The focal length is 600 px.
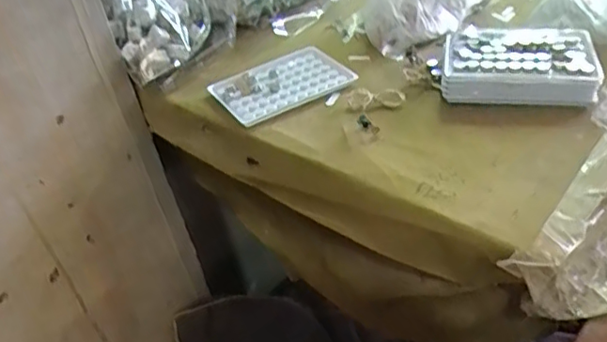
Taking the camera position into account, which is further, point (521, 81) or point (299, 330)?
point (299, 330)

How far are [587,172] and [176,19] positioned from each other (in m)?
0.416

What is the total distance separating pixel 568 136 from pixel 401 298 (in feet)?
0.640

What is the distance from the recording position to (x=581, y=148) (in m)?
0.469

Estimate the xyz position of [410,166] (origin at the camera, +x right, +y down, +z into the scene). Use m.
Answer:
(0.086, -0.003, 0.483)

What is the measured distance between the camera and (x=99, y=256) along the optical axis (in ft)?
2.276

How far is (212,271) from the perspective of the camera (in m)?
1.119

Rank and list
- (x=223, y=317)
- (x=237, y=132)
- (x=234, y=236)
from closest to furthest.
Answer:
1. (x=237, y=132)
2. (x=223, y=317)
3. (x=234, y=236)

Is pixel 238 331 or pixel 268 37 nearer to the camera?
pixel 268 37

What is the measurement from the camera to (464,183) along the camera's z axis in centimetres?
45.9

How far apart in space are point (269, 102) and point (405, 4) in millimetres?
190

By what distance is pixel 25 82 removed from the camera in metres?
0.562

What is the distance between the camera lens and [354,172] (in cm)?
48.9

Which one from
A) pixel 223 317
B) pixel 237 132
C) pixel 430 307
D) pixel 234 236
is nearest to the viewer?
pixel 430 307

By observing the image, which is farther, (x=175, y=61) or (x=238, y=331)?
(x=238, y=331)

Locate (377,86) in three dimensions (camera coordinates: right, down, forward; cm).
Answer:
(7.1, -8.1, 57.1)

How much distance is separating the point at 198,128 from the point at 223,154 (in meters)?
0.050

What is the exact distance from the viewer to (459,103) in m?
0.542

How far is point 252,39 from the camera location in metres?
0.697

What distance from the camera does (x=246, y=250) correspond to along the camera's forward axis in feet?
3.658

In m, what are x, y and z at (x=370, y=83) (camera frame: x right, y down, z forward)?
(0.066, -0.086, 0.583)

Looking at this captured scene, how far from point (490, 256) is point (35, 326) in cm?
49.4

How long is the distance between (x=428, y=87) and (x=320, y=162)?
0.142 metres
